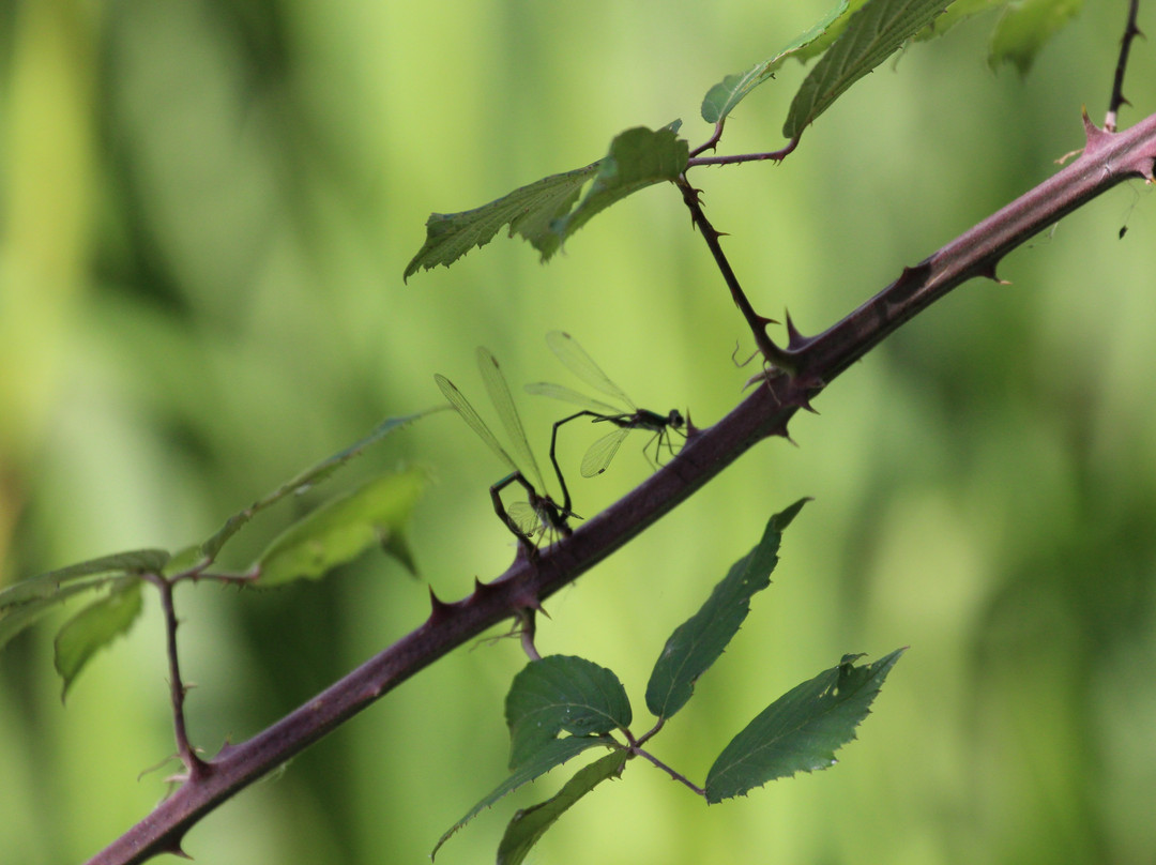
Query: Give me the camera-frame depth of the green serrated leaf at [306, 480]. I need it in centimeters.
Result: 17.4 centimeters
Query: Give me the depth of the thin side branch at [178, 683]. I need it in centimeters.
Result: 18.5 centimeters
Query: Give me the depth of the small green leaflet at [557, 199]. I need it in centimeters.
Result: 16.3 centimeters
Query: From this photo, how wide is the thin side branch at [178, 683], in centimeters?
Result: 0.2 centimeters
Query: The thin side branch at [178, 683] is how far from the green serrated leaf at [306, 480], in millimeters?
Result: 37 millimeters
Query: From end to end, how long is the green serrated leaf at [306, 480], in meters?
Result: 0.037 meters
